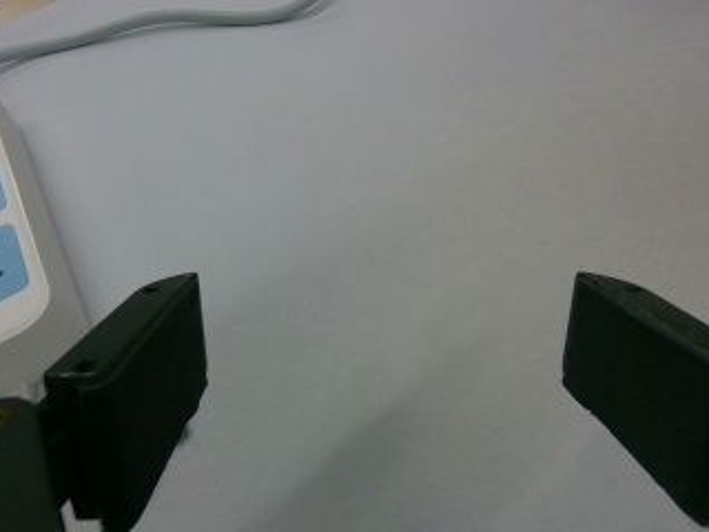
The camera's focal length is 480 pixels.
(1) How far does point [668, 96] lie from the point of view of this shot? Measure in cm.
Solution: 23.7 cm
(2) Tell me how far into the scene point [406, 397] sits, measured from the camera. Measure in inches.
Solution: 6.2 in
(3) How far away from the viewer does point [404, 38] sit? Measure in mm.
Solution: 279 mm
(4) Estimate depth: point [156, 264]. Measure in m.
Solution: 0.193 m
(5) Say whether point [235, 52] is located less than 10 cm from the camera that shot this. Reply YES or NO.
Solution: NO
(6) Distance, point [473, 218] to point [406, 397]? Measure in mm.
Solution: 81 mm
